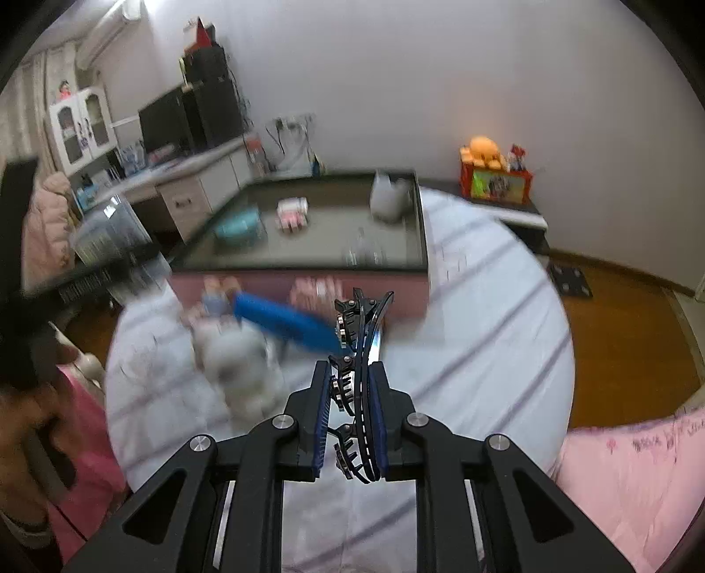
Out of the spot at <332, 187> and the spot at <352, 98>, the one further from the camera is the spot at <352, 98>.
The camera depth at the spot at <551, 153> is 0.943 m.
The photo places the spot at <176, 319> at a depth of 0.273 m.
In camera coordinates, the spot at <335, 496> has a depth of 0.142 m.
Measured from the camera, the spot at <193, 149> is 1.050 m away.
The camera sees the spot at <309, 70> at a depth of 0.975 m.
